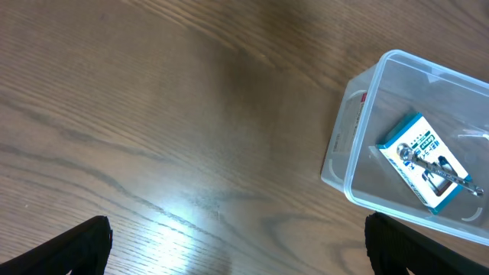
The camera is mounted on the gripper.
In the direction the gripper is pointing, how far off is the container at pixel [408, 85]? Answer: 29.5 centimeters.
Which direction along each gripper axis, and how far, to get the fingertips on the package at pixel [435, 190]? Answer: Using the gripper's own axes, the move from the fingertips to the package at pixel [435, 190] is 27.9 centimeters to the right, 15.7 centimeters down and 22.1 centimeters forward.
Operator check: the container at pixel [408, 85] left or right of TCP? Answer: I'd say right.
